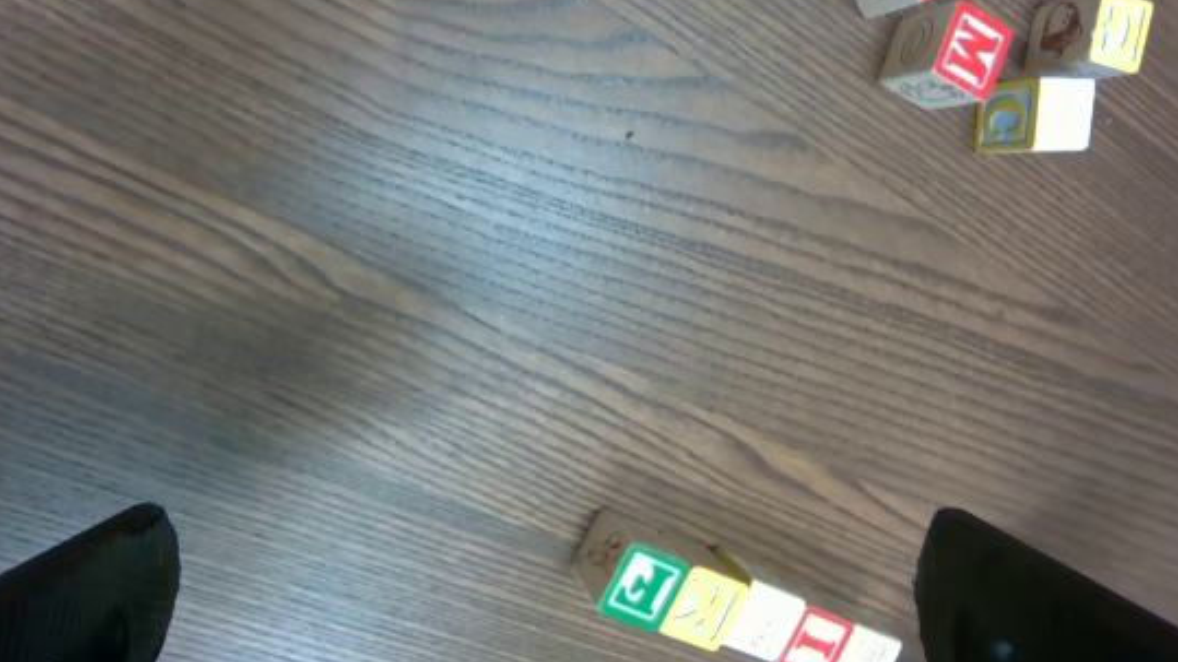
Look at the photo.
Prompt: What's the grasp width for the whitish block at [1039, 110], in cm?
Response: About 2.9cm.

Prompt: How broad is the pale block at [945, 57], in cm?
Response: About 4.3cm.

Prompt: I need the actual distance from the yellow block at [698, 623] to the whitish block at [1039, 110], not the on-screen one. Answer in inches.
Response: About 9.9in.

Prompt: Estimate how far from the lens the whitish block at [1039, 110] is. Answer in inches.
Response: About 11.4in.

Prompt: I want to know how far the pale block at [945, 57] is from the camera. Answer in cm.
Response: About 27.3cm.

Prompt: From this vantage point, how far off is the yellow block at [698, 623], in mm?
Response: About 277mm.

